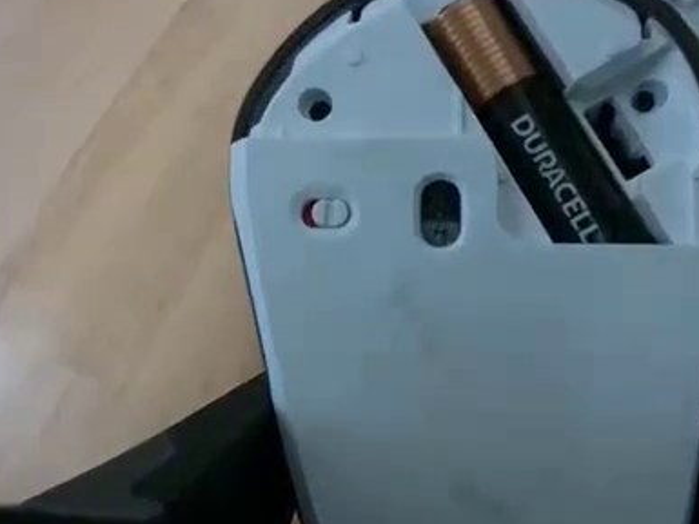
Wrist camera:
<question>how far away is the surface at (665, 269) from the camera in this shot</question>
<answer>6.9 centimetres</answer>
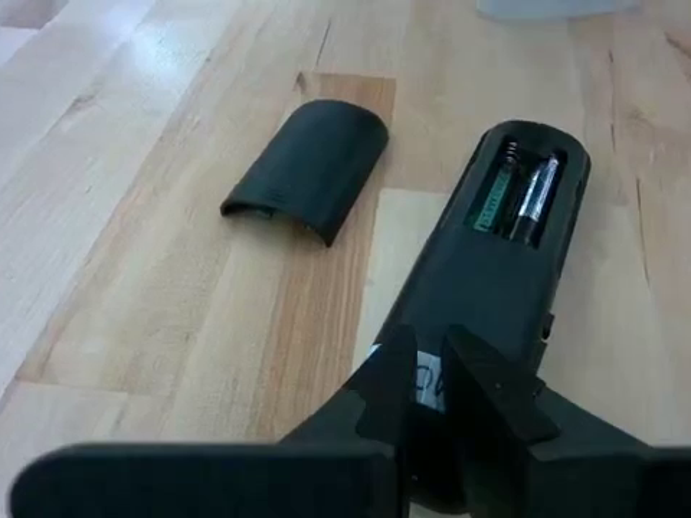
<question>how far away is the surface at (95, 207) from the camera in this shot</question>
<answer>17.3 centimetres</answer>
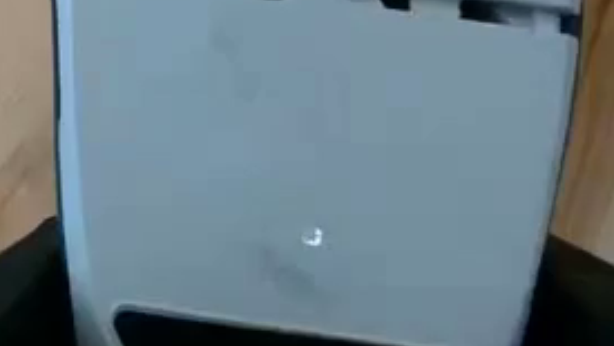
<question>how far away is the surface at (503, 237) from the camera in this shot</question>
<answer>8.5 centimetres</answer>
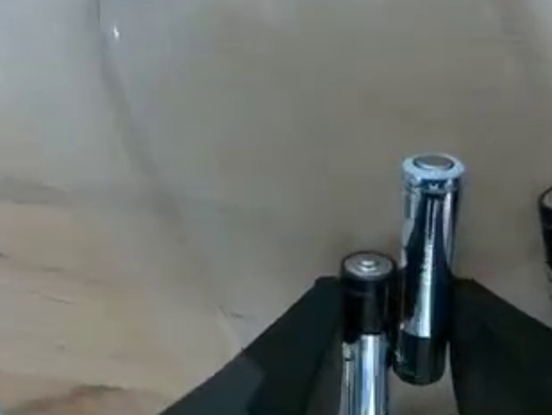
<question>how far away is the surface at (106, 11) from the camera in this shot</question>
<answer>11.5 centimetres</answer>
